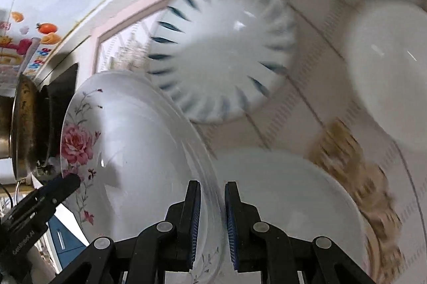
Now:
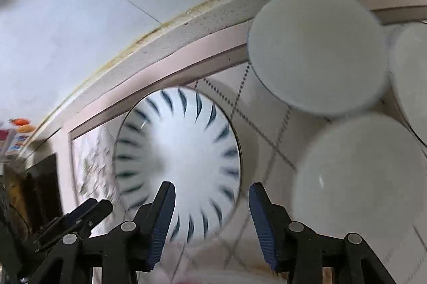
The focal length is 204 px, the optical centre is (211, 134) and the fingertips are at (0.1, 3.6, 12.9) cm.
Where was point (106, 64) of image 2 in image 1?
out of view
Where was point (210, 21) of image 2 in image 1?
out of view
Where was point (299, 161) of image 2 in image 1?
[346, 44]
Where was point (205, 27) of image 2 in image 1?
out of view
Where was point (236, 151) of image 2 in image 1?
[289, 28]
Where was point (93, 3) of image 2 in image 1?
out of view
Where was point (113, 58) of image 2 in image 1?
out of view
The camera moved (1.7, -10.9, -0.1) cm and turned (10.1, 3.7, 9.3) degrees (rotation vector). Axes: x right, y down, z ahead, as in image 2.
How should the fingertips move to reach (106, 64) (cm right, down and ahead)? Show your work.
In image 1: out of view, so can't triangulate
Estimated depth ≈ 23.3 cm
Right of the camera ≈ -13.9 cm
Down from the camera ≈ -9.3 cm
From the fingertips = (right, down, depth) - fingertips = (-13.9, -9.3, 23.3) - (0.1, 3.6, 12.9) = (-14.0, -12.9, 10.4) cm
Is that point where the fingertips would close? no
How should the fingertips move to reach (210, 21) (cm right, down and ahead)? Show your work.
In image 1: out of view, so can't triangulate
Estimated depth ≈ 18.9 cm
Right of the camera ≈ -0.1 cm
Down from the camera ≈ -11.8 cm
From the fingertips = (right, down, depth) - fingertips = (-0.1, -11.8, 18.9) - (0.1, 3.6, 12.9) = (-0.2, -15.4, 6.0) cm
Is that point where the fingertips would close? no
